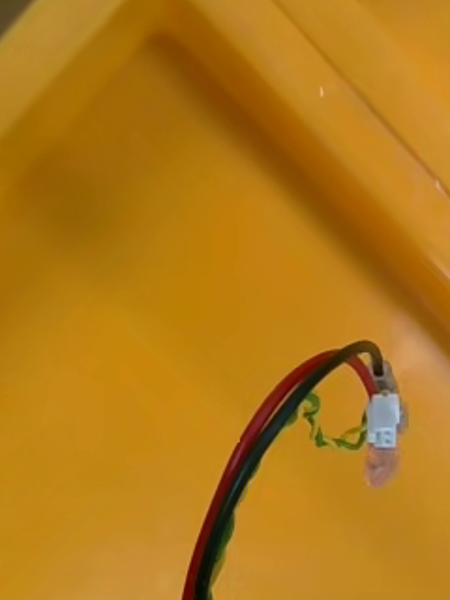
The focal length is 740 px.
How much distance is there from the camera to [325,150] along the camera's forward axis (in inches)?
7.94

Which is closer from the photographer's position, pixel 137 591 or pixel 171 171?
pixel 171 171

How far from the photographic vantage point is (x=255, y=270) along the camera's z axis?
27.1 cm

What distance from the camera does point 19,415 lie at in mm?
279

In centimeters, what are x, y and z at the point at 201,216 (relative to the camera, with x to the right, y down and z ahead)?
(-0.9, -3.0, 26.6)

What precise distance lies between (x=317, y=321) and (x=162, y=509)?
0.10 meters

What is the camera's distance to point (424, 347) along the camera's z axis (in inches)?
11.05

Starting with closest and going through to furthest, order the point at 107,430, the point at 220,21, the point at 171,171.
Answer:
the point at 220,21
the point at 171,171
the point at 107,430

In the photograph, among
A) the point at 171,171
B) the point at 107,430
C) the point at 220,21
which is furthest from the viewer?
the point at 107,430

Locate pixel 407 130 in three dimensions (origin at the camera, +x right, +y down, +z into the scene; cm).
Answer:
(4.8, -4.5, 20.0)

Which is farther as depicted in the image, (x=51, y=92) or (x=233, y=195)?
(x=233, y=195)

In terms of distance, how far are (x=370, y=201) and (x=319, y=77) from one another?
3.7cm

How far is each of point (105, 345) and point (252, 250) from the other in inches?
2.54

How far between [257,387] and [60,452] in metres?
0.08

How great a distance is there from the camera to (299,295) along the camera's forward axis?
27.4cm

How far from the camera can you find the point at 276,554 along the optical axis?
0.30 metres

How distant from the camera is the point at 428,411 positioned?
287 mm

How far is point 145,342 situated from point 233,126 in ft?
0.28

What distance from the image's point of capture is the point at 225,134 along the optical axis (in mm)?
260

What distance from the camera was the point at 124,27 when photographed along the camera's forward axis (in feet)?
0.66

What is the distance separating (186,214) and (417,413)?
0.12 metres

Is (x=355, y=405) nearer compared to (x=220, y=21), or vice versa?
(x=220, y=21)

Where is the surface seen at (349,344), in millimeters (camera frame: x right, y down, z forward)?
(43, 15, 257)
